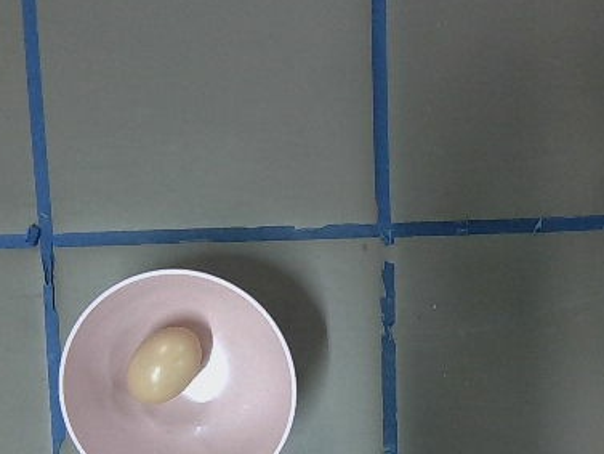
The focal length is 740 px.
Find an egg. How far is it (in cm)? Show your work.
Location: (167, 360)
Edge pixels: (133, 396), (194, 335)
Size in the image = √((194 − 133)² + (396 − 335)²) = 86 px
Actual size ≈ 5.7 cm
Depth = focal length × actual size / size in the image = 740 × 5.7 / 86 = 49.0 cm
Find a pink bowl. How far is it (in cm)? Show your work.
Location: (188, 451)
Edge pixels: (60, 387), (295, 387)
Size in the image = 295 − 60 = 235 px
Actual size ≈ 14.8 cm
Depth = focal length × actual size / size in the image = 740 × 14.8 / 235 = 46.6 cm
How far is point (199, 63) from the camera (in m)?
0.506
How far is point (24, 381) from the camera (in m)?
0.534
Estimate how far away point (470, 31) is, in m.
0.496
